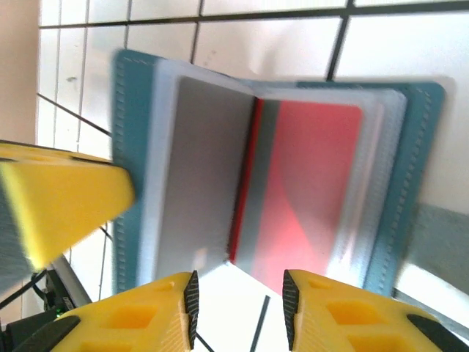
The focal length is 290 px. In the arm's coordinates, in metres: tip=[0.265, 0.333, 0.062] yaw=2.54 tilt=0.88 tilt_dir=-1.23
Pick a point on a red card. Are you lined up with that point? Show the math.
Red card: at (311, 183)
Where the gripper would land if it went straight down: (311, 259)
Error right in the picture ≈ 0.002 m
Error up in the picture ≈ 0.032 m
Picture right, in the arm's axes = (cos(yaw), sin(yaw)) = (cos(2.54), sin(2.54)) = (-0.824, 0.566)
Picture up, in the arm's axes = (-sin(yaw), cos(yaw)) = (-0.566, -0.824)
Move = error right × picture right + error up × picture up = 0.002 × (-0.824, 0.566) + 0.032 × (-0.566, -0.824) = (-0.020, -0.025) m
Goal = tip + move = (0.265, 0.333) + (-0.020, -0.025) = (0.245, 0.308) m
Length of the move = √((-0.020)² + (-0.025)²) = 0.032 m
Lined up (within 0.02 m)? 0.032 ≥ 0.02, so no
